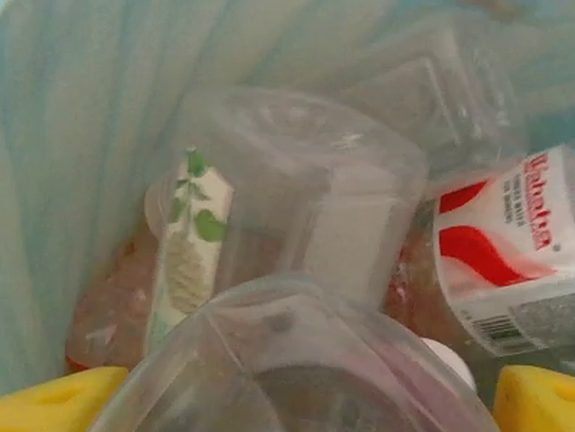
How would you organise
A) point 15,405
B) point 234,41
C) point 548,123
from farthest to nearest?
point 548,123
point 234,41
point 15,405

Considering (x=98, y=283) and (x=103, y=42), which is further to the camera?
(x=98, y=283)

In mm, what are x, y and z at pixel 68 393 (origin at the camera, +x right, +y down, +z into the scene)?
(-31, 25, 84)

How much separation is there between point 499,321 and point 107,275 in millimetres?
151

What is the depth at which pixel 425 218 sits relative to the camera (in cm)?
21.1

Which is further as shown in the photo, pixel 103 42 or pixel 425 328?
pixel 425 328

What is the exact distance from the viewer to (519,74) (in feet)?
0.788

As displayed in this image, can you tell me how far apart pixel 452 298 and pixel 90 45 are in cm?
14.2

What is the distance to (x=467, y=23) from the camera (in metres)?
0.238

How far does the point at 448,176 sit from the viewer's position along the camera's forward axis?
8.61 inches

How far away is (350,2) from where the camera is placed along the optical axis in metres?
0.234

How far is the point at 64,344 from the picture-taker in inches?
8.33

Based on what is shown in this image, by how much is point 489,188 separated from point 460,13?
0.292 feet

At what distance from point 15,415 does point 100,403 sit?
12 mm

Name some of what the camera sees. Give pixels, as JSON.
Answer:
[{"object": "clear plastic bottle", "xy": [314, 412]}]

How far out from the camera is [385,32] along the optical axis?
0.802 ft

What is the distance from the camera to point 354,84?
248 mm

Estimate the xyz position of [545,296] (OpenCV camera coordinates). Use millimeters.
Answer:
(81, 25, 176)
